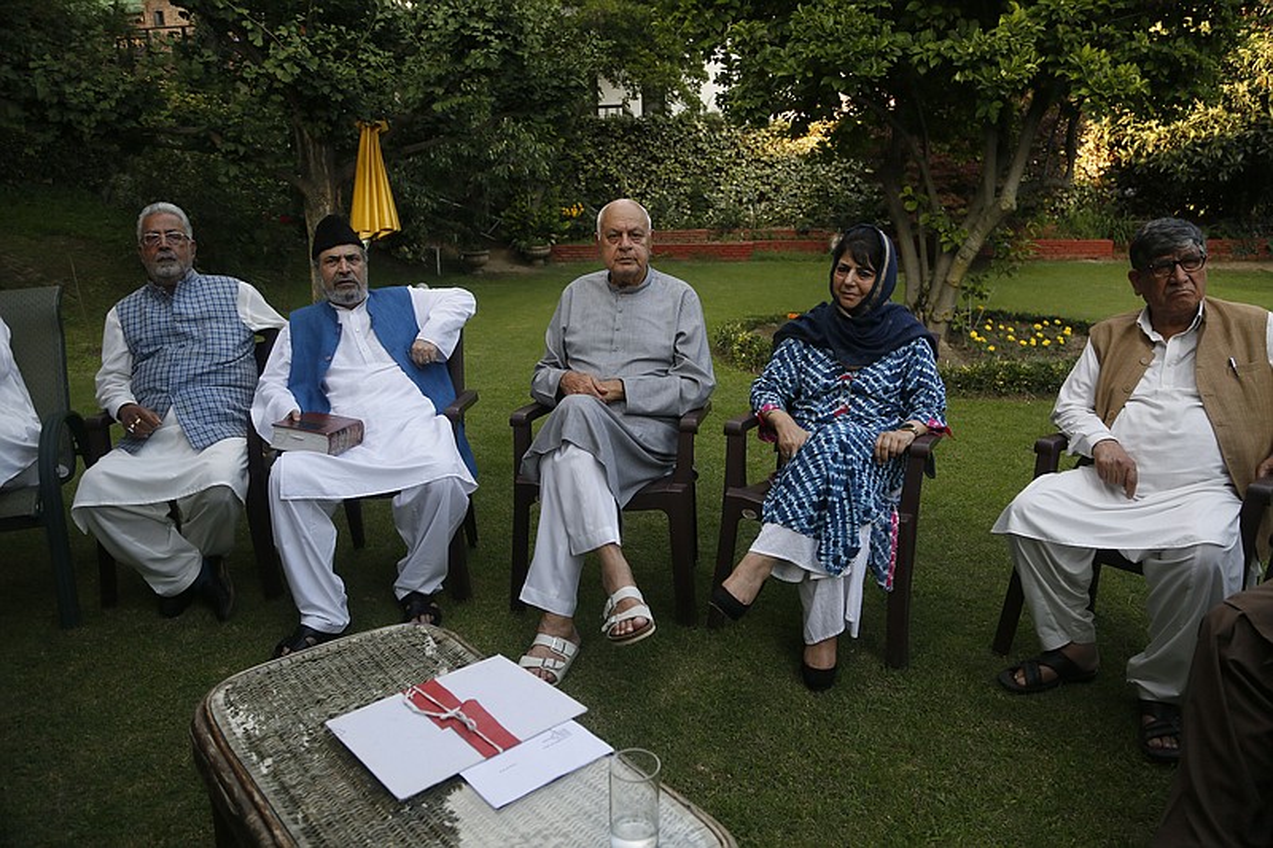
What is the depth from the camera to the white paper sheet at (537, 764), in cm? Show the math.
Opposite edges: (477, 793), (596, 735)
Real size parallel to the image plane ~ 25.1 cm
Size in pixels = sqrt((596 - 477)**2 + (793 - 735)**2) = 132 px
Focal length ~ 970 px
Distance = focal length * real size / size in pixels = 970 * 25.1 / 132 = 184.4 cm
